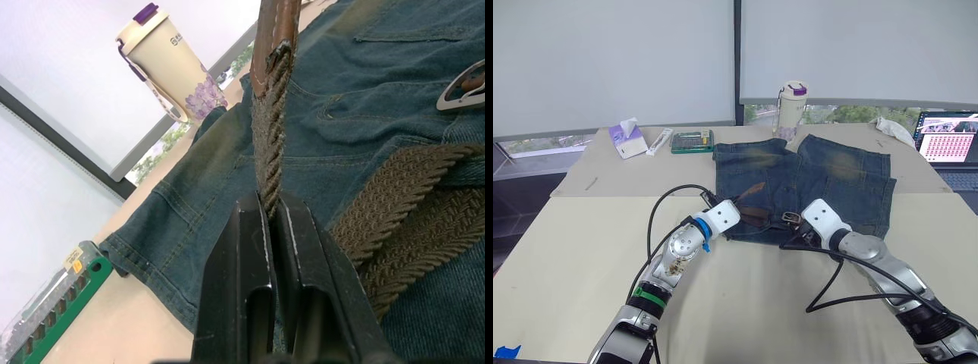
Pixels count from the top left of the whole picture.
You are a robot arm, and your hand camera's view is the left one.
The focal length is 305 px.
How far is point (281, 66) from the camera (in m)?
0.077
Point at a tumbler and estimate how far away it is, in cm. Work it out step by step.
Location: (163, 61)
Edges: (147, 83), (192, 51)
Apparent size = sqrt((192 - 147)**2 + (83 - 51)**2) = 55 px
Physical size ~ 7.7 cm
Distance = focal length * physical size / apparent size = 305 * 7.7 / 55 = 42.7 cm
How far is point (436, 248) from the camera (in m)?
0.126
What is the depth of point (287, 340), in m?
0.069
